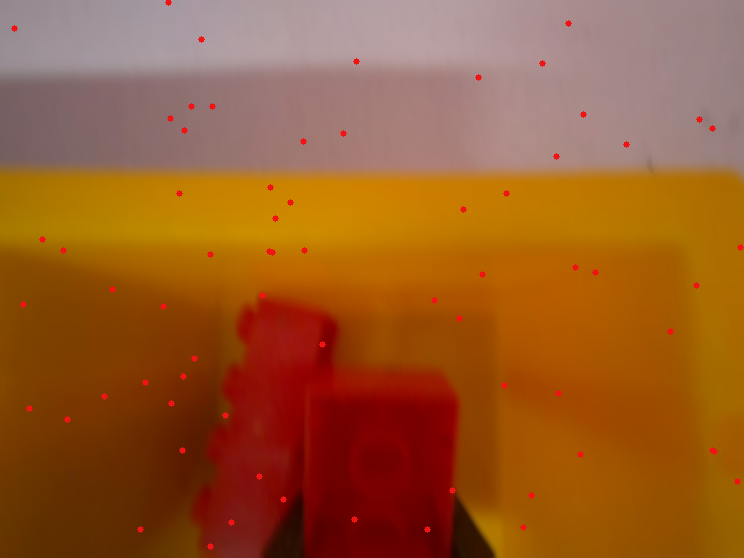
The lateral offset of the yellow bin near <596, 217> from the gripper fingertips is 34 millimeters right.
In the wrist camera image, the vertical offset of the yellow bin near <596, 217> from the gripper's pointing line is 76 millimeters up.
